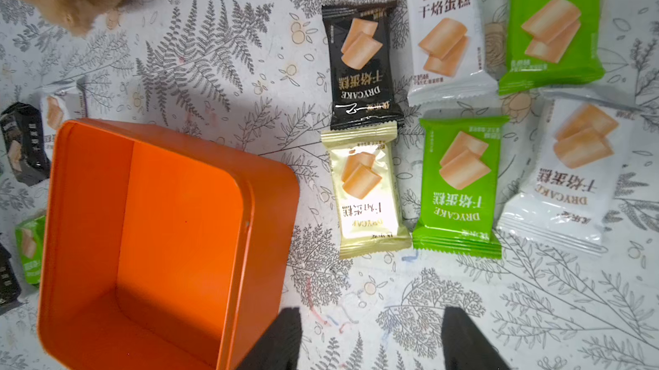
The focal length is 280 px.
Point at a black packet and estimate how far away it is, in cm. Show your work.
Pixel: (362, 87)
Endpoints: (359, 5), (366, 124)
Span in the image = sqrt((366 - 359)^2 + (124 - 5)^2) = 119 px
True span ≈ 7.6 cm
Distance from the camera = focal length * true span / span in the image = 280 * 7.6 / 119 = 17.9 cm
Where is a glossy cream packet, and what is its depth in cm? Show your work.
Pixel: (359, 148)
Endpoints: (335, 194), (396, 185)
Span in the image = sqrt((396 - 335)^2 + (194 - 185)^2) = 62 px
True span ≈ 4.3 cm
Distance from the camera = focal length * true span / span in the image = 280 * 4.3 / 62 = 19.4 cm
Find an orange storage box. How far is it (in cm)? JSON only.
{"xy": [168, 231], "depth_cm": 26.0}
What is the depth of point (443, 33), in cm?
17.1
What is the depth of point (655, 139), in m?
0.155
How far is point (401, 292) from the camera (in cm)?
20.1
